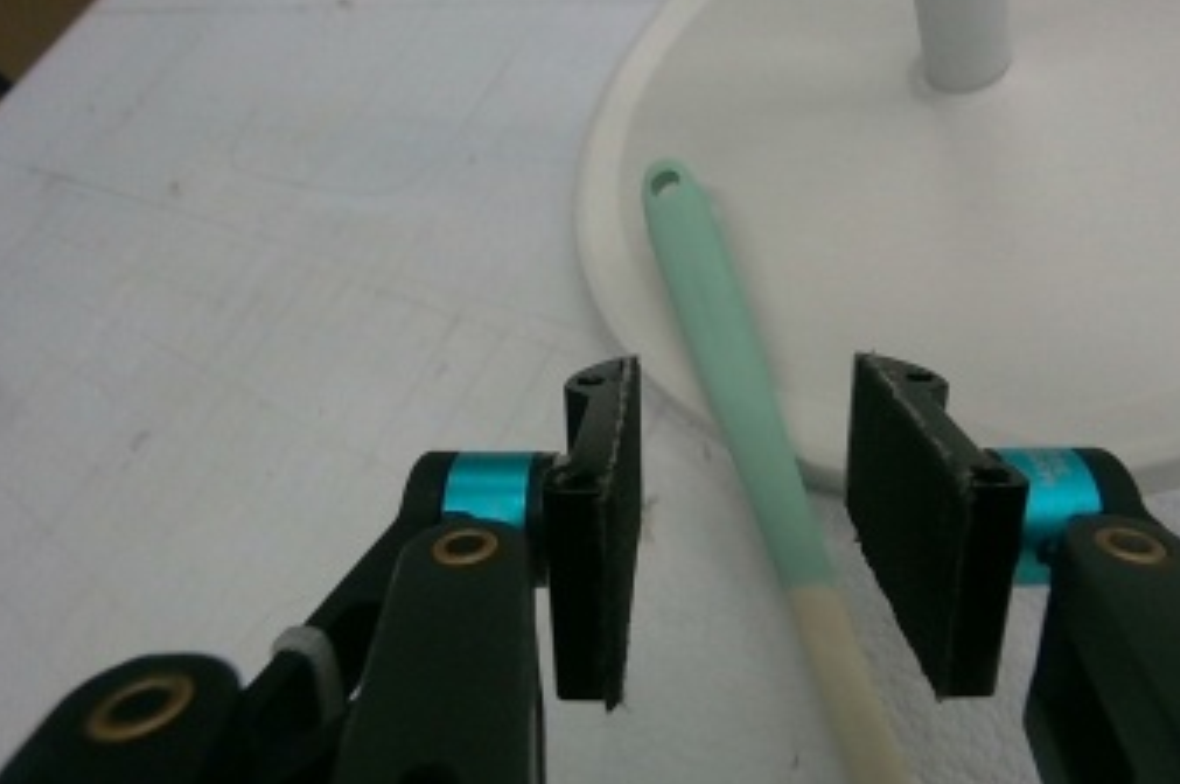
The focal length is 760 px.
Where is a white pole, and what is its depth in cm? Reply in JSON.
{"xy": [975, 36], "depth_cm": 16.3}
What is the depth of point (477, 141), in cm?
26.1
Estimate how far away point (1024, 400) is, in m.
0.13
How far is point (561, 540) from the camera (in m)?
0.07
